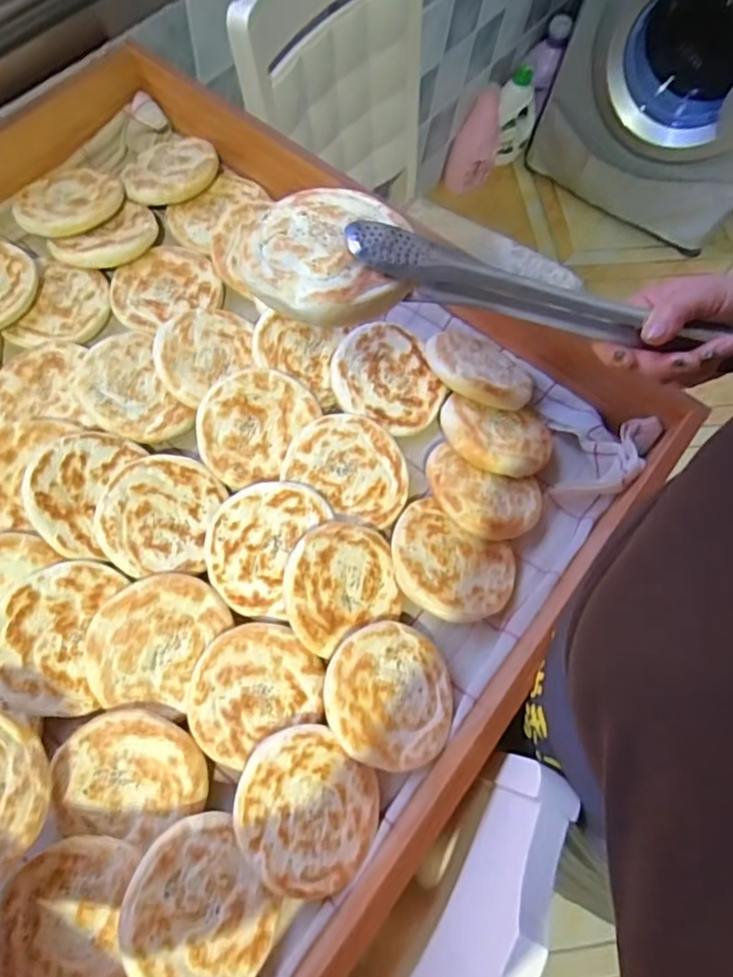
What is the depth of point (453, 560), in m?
0.554
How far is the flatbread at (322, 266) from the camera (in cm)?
41.1
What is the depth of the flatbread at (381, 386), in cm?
64.6
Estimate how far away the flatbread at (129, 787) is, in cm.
48.3
